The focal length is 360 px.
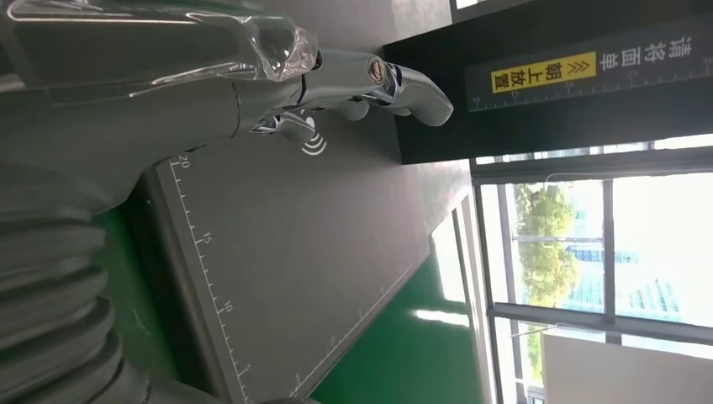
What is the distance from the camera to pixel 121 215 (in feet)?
0.586
